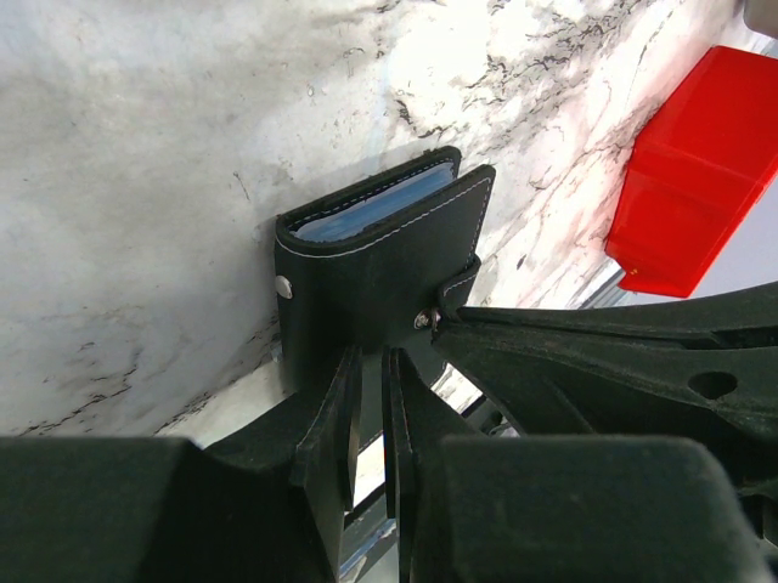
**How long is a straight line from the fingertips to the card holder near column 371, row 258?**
41 mm in a straight line.

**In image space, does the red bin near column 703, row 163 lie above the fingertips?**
Yes.

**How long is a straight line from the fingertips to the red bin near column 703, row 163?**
268 mm in a straight line.

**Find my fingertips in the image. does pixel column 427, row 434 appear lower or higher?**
Pixel column 427, row 434 is lower in the image.

